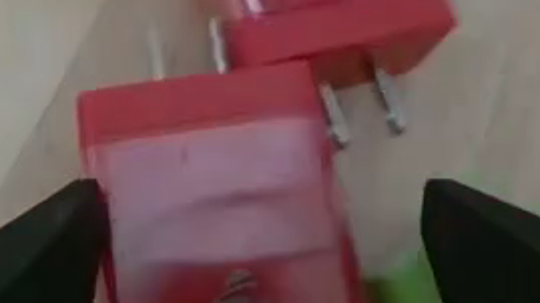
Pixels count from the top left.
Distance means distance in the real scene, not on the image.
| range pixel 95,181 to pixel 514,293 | 0.059 m |
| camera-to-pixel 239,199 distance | 0.099 m |
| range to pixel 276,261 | 0.097 m |
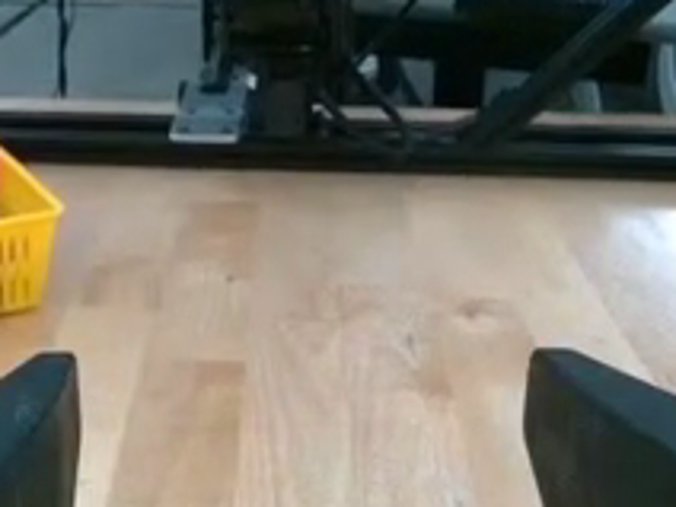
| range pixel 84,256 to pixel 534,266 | 0.260 m |
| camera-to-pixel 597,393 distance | 0.096 m |
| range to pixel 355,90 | 0.771 m |
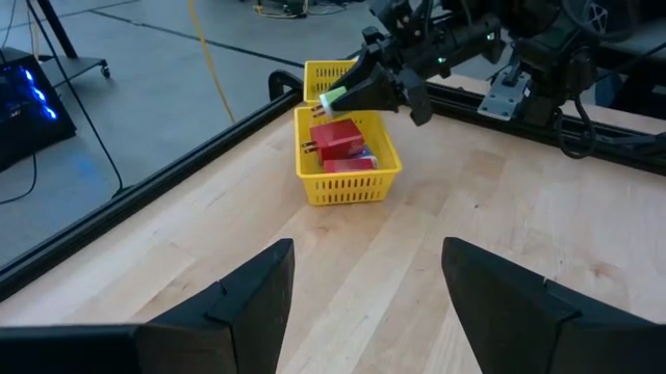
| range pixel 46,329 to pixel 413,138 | 0.505 m |
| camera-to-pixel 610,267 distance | 0.335 m |
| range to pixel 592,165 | 0.459 m |
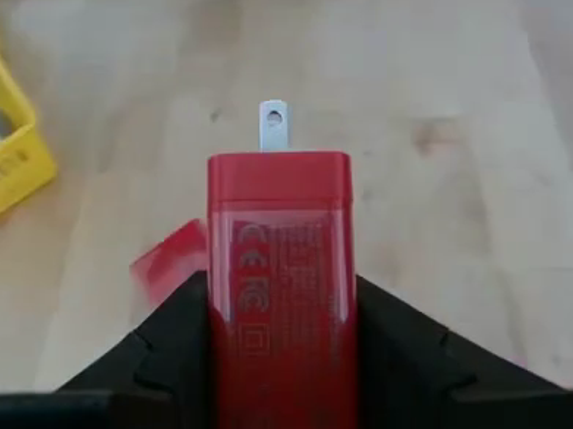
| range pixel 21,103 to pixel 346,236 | 0.231 m |
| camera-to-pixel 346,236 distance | 0.089 m |
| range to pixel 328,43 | 0.323 m |
